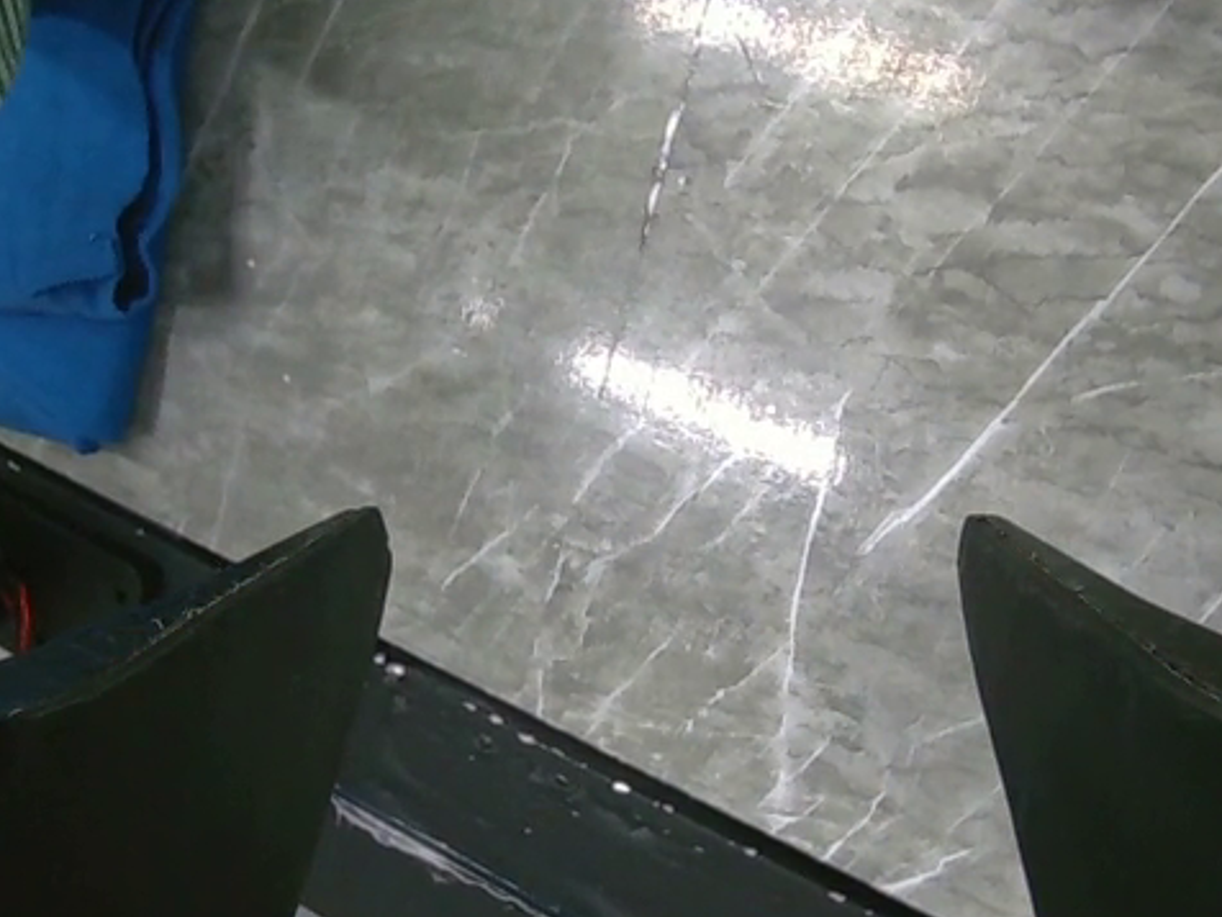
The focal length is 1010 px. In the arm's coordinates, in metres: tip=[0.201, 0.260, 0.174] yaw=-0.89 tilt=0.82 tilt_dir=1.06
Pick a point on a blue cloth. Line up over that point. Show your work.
Blue cloth: pixel (11, 265)
Going straight down, the gripper lands at: (894, 409)
Error right in the image ~ -0.317 m
Error up in the image ~ 0.043 m
Image right, in the arm's axes = (cos(yaw), sin(yaw)) = (cos(-0.89), sin(-0.89)) = (0.629, -0.777)
Image up, in the arm's axes = (-sin(yaw), cos(yaw)) = (0.777, 0.629)
Move = error right * image right + error up * image up = -0.317 * (0.629, -0.777) + 0.043 * (0.777, 0.629) = (-0.166, 0.273) m
Goal = tip + move = (0.201, 0.260) + (-0.166, 0.273) = (0.035, 0.533) m
Length of the move = sqrt((-0.166)**2 + 0.273**2) = 0.320 m
Already lined up (within 0.02 m)? 0.320 >= 0.02, so no
